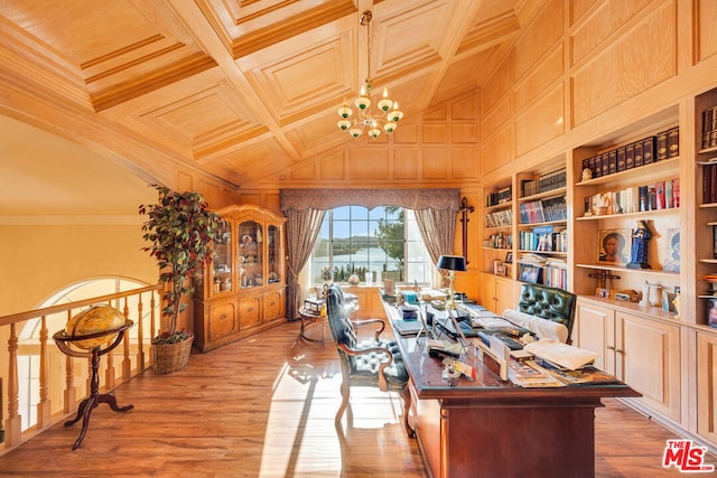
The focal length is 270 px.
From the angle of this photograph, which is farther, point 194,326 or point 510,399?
point 194,326

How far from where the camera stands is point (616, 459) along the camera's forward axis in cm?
182

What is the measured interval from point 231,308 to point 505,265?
429 centimetres

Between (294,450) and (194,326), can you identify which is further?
(194,326)

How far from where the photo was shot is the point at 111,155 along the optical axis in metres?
2.62

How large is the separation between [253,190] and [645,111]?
5.02 meters

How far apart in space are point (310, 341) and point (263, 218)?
210 centimetres

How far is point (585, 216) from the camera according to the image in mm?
2793

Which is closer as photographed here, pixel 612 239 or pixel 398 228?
pixel 612 239

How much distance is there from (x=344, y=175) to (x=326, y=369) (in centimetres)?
321

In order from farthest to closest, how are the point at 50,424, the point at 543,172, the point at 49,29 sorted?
the point at 543,172 > the point at 50,424 > the point at 49,29

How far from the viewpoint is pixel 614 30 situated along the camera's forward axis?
7.70ft

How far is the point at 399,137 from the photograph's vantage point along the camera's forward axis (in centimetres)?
491

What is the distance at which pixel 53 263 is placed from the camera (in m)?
4.60

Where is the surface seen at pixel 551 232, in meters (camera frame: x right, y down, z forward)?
(2.39, -0.08, 3.32)

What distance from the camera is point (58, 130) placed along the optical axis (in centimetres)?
214

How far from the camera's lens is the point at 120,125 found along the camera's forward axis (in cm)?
257

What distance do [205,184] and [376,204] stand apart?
2.73 metres

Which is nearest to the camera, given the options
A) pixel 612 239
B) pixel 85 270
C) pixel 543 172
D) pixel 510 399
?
pixel 510 399

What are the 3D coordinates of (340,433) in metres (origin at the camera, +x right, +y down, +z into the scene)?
(-0.14, 1.52, 2.10)

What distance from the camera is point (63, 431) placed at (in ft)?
6.93

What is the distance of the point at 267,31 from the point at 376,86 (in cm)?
157

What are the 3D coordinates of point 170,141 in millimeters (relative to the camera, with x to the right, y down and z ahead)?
(-2183, -1134, 3131)
